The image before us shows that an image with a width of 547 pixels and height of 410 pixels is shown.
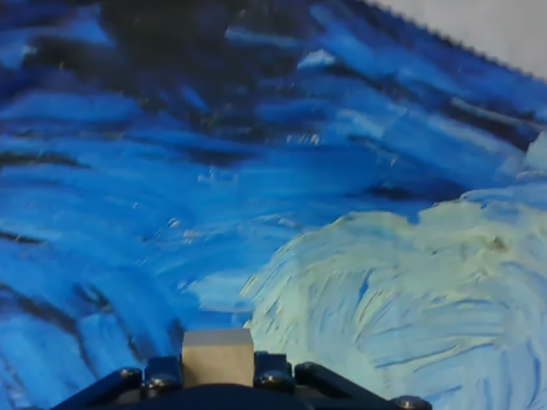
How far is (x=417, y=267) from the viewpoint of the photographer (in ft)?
1.179

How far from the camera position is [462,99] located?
348 millimetres

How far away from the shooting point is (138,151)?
1.101 ft

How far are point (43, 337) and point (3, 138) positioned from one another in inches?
4.74

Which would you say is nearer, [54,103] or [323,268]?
[54,103]

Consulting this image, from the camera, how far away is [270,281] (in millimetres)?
353

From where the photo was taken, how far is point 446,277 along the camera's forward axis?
362mm

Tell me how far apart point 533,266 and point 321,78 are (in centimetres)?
16.9

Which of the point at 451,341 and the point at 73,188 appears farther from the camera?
the point at 451,341

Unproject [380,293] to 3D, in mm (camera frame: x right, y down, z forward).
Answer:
(64, 53, 360)

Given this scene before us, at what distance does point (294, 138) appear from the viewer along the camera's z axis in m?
0.343

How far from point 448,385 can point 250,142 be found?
7.55 inches

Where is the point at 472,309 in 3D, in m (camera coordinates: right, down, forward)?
(0.119, 0.063, 0.366)

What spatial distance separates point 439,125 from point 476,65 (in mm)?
39

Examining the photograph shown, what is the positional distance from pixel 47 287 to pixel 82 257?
28 millimetres

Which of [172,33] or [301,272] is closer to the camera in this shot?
[172,33]

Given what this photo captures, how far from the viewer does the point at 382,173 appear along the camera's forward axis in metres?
0.350

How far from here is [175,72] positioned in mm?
331

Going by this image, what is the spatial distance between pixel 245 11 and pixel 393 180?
0.129 m

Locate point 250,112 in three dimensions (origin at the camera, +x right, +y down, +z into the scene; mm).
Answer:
(-13, -53, 338)

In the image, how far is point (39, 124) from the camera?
328mm
